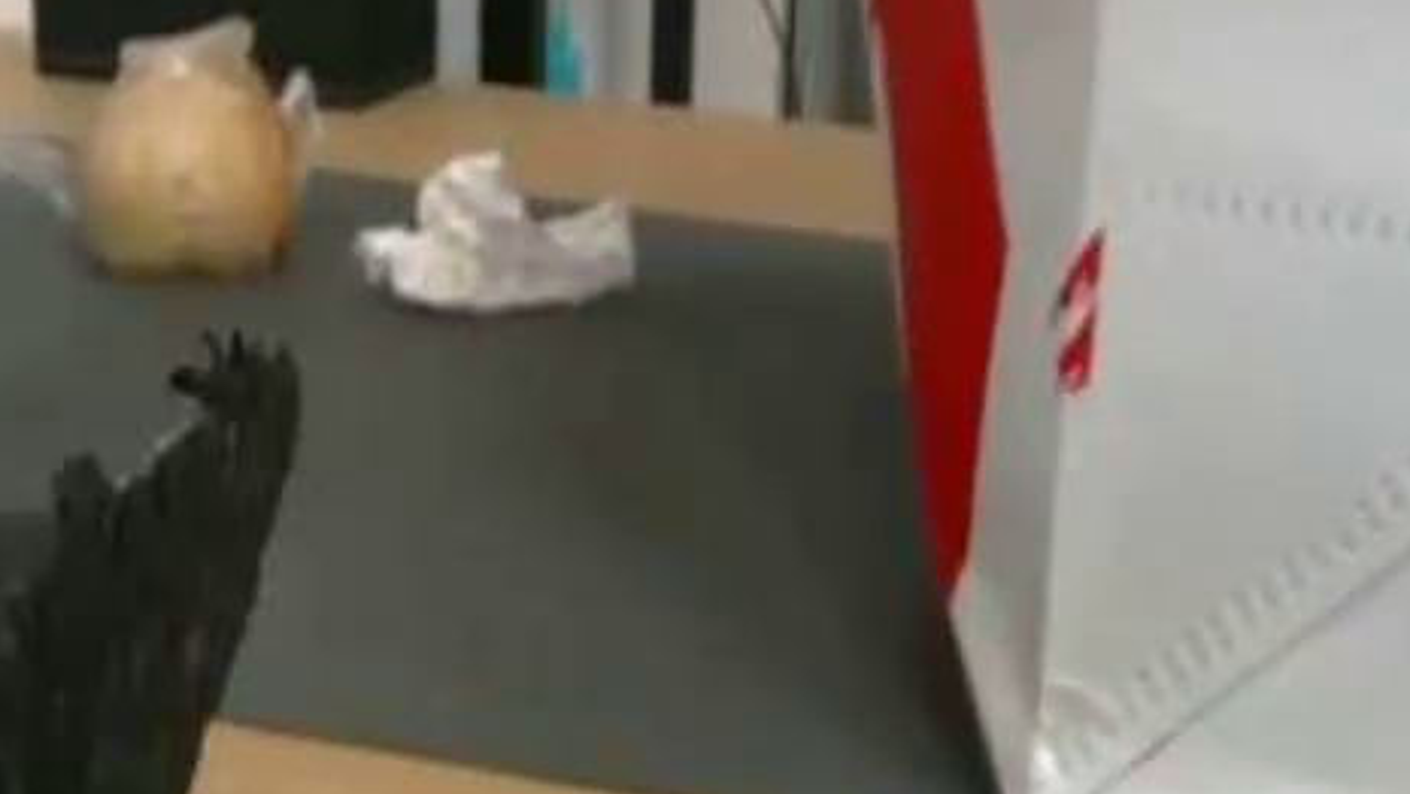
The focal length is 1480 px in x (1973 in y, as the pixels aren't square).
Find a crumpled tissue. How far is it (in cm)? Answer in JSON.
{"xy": [498, 237], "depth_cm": 53.3}
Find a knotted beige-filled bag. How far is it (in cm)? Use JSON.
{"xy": [189, 165], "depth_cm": 53.6}
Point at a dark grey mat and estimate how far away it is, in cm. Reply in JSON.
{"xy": [553, 489], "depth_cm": 40.8}
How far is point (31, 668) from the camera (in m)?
0.09
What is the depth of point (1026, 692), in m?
0.28
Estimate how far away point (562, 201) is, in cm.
72.2
